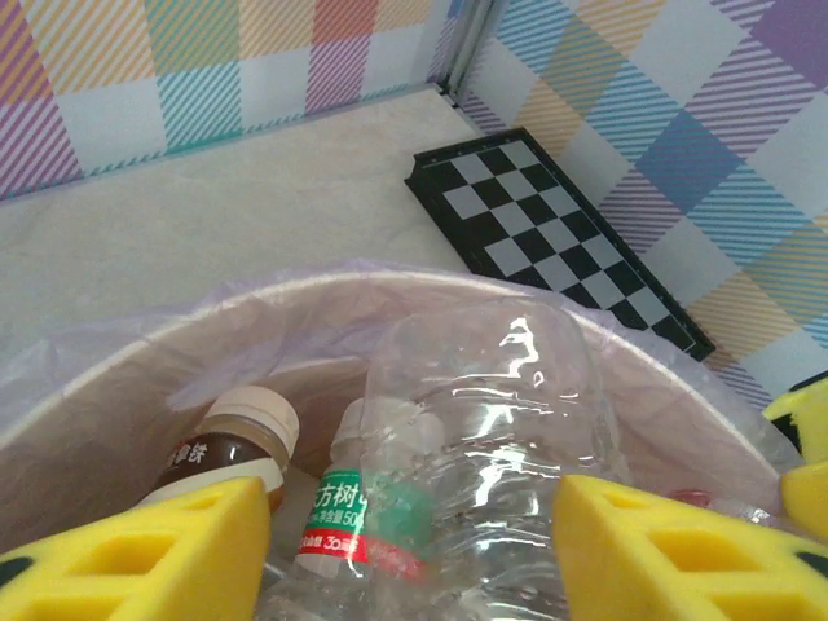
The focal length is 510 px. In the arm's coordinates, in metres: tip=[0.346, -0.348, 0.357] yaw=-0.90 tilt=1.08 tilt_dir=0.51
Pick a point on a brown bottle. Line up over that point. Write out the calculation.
Brown bottle: pixel (246, 436)
Where the gripper would land: (349, 555)
Error right in the picture ≈ -0.033 m
Error up in the picture ≈ 0.035 m
Picture right, in the arm's axes = (cos(yaw), sin(yaw)) = (cos(-0.90), sin(-0.90)) = (0.622, -0.783)
Picture up, in the arm's axes = (-sin(yaw), cos(yaw)) = (0.783, 0.622)
Move = error right × picture right + error up × picture up = -0.033 × (0.622, -0.783) + 0.035 × (0.783, 0.622) = (0.007, 0.048) m
Goal = tip + move = (0.346, -0.348) + (0.007, 0.048) = (0.353, -0.300) m
Length of the move = √(0.007² + 0.048²) = 0.049 m
Lined up already (within 0.02 m)? 0.049 ≥ 0.02, so no
